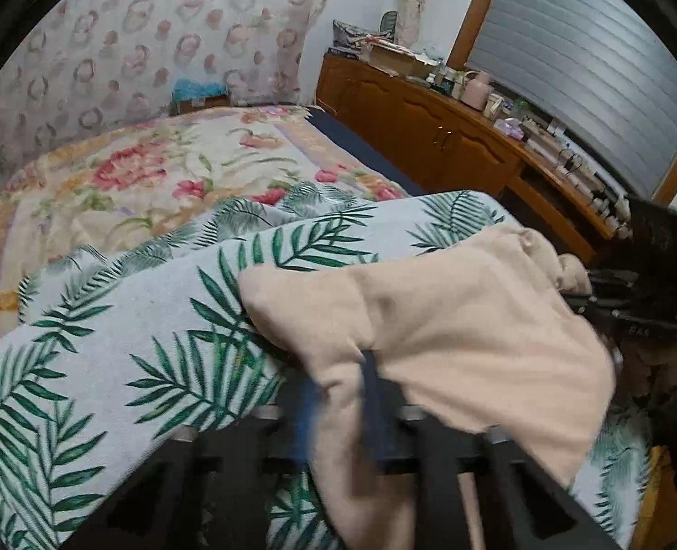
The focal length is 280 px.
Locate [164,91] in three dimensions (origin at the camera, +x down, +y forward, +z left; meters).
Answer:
(-1.051, 1.116, 0.971)

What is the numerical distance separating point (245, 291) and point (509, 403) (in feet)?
0.47

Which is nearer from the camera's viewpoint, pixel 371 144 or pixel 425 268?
pixel 425 268

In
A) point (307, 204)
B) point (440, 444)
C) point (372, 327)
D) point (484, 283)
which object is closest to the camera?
point (440, 444)

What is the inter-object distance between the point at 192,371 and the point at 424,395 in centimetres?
10.6

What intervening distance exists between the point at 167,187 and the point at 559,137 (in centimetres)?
175.3

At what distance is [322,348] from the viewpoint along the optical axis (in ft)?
0.39

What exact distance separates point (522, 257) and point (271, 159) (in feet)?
2.42

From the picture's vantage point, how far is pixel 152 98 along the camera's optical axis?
1.10m

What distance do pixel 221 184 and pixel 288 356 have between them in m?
0.61

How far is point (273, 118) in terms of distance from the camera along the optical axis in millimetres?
989

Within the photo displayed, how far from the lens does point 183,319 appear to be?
0.406 ft

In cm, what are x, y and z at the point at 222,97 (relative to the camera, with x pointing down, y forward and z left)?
(-98.2, 123.6, 63.0)

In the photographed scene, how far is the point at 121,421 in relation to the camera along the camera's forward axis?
0.08 m

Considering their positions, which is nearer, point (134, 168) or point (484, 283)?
point (484, 283)

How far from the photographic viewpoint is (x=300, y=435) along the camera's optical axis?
0.245 feet

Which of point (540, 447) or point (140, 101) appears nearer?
point (540, 447)

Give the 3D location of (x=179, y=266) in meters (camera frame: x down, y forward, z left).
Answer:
(-0.006, 0.143, 0.091)

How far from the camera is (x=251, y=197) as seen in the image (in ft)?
2.01

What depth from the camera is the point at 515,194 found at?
1.07 m

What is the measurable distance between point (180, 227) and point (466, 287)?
20.18 inches

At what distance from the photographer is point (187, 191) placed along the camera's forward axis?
1.911ft

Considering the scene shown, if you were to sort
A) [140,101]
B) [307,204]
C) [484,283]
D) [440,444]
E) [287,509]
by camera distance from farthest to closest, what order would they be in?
[140,101], [307,204], [484,283], [287,509], [440,444]
